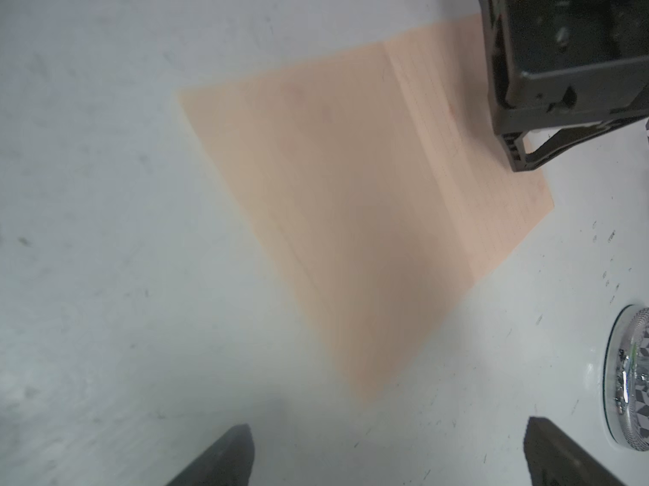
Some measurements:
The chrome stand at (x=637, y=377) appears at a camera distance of 27.5 cm.
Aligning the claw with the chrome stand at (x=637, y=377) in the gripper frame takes 26.5 cm to the right and 12.7 cm down.
